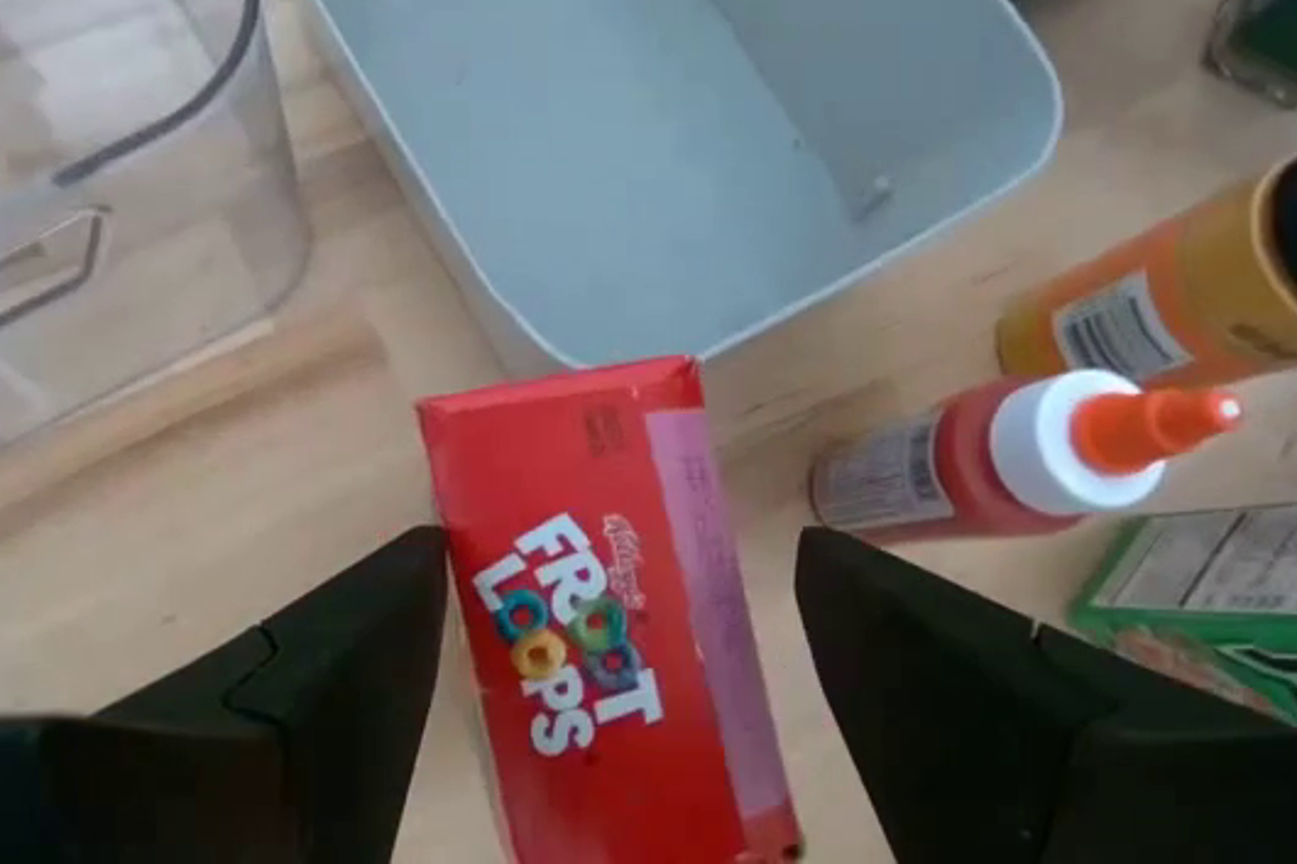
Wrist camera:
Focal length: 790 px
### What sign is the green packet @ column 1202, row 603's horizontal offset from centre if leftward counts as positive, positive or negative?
negative

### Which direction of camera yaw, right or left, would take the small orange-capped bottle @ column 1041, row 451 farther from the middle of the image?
left

